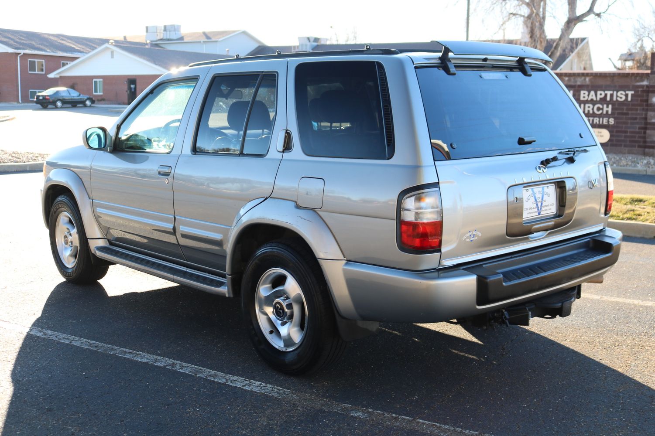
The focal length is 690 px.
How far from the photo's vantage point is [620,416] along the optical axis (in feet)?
12.2

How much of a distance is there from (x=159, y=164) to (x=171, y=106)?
1.66 ft

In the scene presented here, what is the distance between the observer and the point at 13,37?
60.9 meters

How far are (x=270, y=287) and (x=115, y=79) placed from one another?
56.1 m

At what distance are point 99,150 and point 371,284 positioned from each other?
123 inches

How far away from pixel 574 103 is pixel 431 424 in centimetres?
244

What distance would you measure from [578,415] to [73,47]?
229 feet

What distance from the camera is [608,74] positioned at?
1748 cm

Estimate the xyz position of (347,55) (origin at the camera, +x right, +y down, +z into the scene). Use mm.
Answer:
(123, -992, 4184)

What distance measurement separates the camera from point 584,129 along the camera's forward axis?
4.64m

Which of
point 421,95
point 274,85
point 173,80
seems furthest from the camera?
point 173,80

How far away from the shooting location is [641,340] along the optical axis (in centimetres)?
489

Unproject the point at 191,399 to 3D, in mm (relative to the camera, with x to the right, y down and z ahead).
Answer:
(-792, 1060, 3998)

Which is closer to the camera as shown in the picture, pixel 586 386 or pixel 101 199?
pixel 586 386

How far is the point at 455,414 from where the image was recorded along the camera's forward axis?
3.79 meters

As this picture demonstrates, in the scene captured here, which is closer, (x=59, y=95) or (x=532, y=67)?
(x=532, y=67)

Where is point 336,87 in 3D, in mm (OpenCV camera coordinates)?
(53, -791, 4164)

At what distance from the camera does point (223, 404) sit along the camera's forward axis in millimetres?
3932

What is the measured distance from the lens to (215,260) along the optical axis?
4844 mm

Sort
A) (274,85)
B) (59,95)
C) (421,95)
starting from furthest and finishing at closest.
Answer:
1. (59,95)
2. (274,85)
3. (421,95)

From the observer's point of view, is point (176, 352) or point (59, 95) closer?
point (176, 352)

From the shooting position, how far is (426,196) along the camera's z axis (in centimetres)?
361

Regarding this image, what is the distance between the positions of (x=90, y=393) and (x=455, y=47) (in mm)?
2984
